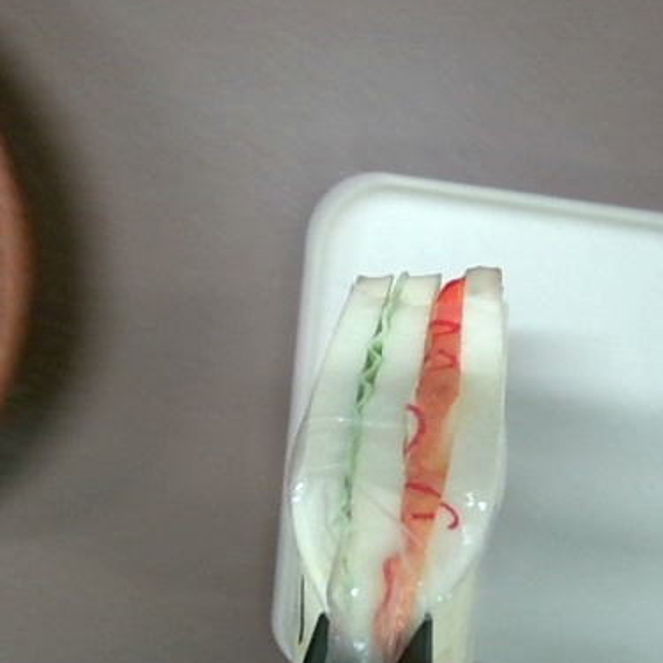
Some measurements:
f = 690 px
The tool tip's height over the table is 20 cm.
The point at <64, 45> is 0 cm above the table.
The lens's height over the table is 35 cm.
